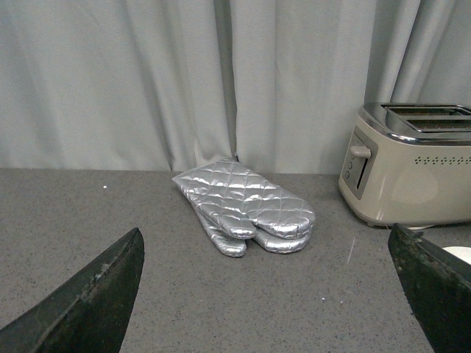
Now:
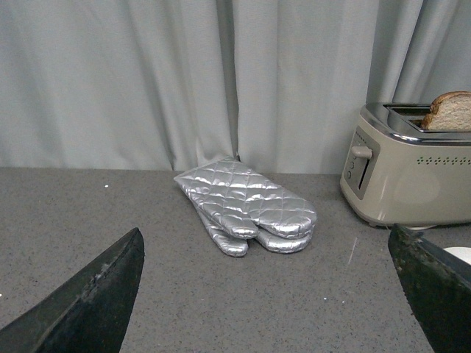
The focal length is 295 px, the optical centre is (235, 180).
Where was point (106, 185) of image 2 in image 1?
[104, 186]
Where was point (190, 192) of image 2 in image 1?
[188, 192]
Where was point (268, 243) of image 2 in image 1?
[267, 244]
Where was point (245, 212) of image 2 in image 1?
[243, 213]
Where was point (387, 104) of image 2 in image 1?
[385, 104]
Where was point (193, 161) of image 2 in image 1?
[191, 161]
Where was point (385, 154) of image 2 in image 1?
[383, 154]
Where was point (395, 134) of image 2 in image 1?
[393, 134]
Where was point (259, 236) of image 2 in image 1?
[257, 236]
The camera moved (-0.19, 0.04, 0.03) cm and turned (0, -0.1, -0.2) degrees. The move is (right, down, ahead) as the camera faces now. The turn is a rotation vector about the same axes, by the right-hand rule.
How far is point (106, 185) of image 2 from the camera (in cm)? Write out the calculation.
Match in image 1: (104, 186)
Lens distortion: small
Corrected for the turn = (104, 186) rotated by (0, 0.1, 0.2) degrees = (105, 186)
Shift in x = 105 - 106 = -1 px, too small to triangulate
Depth by eye ≈ 63.0 cm
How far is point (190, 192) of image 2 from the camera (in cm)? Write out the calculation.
Match in image 1: (188, 192)
Lens distortion: small
Corrected for the turn = (188, 192) rotated by (0, 0.1, 0.2) degrees = (188, 192)
Shift in x = 188 - 190 = -2 px, too small to triangulate
Depth by eye ≈ 55.7 cm
